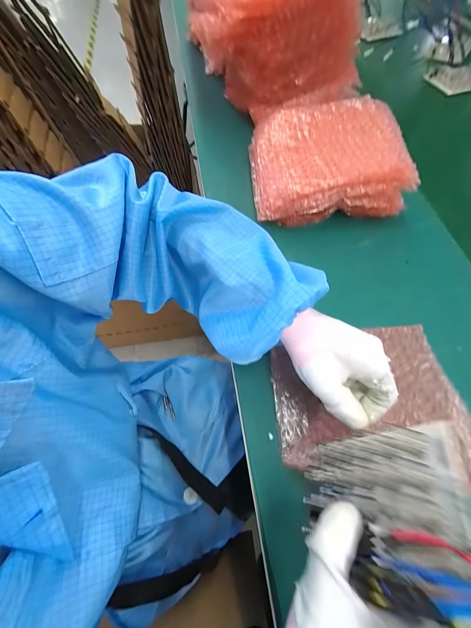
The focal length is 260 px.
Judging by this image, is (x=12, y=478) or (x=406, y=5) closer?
(x=12, y=478)

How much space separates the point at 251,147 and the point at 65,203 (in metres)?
0.341

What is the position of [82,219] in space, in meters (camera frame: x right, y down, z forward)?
(-0.122, -0.076, 0.211)

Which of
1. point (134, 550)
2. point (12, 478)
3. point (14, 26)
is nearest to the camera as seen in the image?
point (12, 478)

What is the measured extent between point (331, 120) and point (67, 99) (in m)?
0.697

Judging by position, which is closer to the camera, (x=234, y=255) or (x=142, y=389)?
(x=234, y=255)

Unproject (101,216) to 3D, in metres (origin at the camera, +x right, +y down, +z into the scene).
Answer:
(-0.108, -0.079, 0.213)

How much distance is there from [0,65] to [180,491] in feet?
3.138

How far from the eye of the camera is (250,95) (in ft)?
1.592

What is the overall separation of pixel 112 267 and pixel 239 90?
1.638ft

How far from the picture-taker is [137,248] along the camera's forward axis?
25.1cm

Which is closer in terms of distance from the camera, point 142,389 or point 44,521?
point 44,521

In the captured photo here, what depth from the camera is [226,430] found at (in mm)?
414

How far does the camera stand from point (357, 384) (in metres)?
0.248

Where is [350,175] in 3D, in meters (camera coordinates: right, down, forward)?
(0.149, -0.179, 0.341)

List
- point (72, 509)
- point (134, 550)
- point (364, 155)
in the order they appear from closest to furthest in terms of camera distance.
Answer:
point (72, 509), point (134, 550), point (364, 155)

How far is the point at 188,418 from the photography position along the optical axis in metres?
0.421

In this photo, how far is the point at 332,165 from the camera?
1.175ft

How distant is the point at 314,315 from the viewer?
8.91 inches

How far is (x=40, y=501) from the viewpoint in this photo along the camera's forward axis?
0.158 metres

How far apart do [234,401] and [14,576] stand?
1.032 feet

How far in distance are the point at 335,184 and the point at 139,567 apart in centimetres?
54.4

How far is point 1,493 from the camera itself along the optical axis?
144 millimetres
